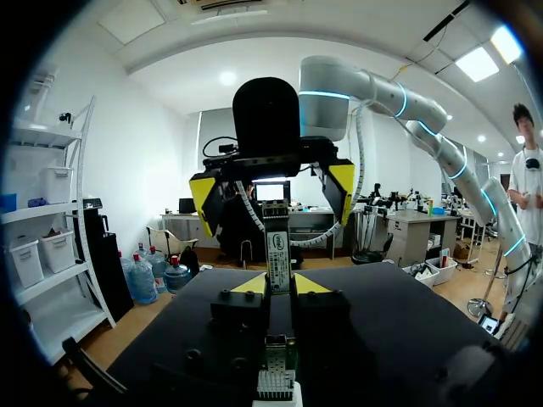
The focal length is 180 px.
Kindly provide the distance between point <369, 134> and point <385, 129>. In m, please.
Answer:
0.36 metres
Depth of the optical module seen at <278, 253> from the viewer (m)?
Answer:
0.10 metres
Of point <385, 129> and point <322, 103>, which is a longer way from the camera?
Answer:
point <385, 129>
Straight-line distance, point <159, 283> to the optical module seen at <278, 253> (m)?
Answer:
1.93 metres
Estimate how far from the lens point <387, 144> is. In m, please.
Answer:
2.67 metres
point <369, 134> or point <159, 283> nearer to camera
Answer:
point <159, 283>
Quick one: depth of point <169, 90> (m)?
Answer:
1.79 metres
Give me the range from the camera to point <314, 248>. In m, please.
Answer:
3.04 metres
